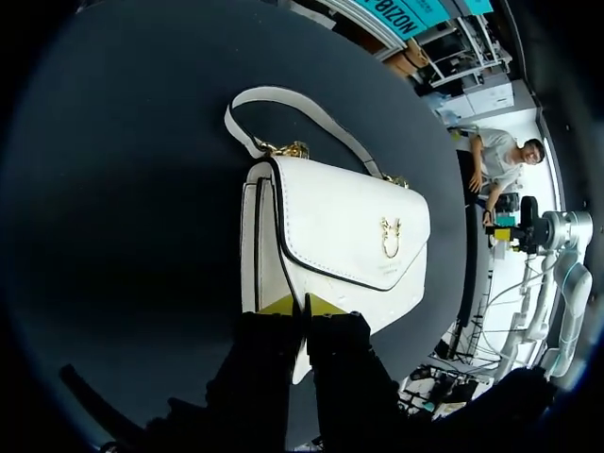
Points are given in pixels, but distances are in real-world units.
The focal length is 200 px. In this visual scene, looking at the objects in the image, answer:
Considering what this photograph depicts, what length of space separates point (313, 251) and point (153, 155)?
0.131 metres

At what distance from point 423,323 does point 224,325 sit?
15.03 inches

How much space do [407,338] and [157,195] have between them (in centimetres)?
40.7

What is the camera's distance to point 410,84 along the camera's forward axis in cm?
234.4

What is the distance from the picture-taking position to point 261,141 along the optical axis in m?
0.154

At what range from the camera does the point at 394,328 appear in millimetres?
256

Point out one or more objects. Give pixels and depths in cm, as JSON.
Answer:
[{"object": "bag", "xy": [340, 241], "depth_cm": 11.2}]

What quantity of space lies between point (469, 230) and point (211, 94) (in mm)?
1158

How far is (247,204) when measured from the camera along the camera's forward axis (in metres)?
0.131

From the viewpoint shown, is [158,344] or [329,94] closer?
[158,344]

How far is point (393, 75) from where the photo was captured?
324 mm

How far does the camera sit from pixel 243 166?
14.8cm

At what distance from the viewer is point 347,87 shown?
22.6 cm

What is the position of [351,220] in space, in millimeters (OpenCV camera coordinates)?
(30, -2, 119)

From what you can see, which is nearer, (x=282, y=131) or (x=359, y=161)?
(x=282, y=131)

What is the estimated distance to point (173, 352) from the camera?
107mm

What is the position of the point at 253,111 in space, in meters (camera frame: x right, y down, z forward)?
(-0.043, -0.100, 0.153)

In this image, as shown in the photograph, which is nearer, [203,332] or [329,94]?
[203,332]
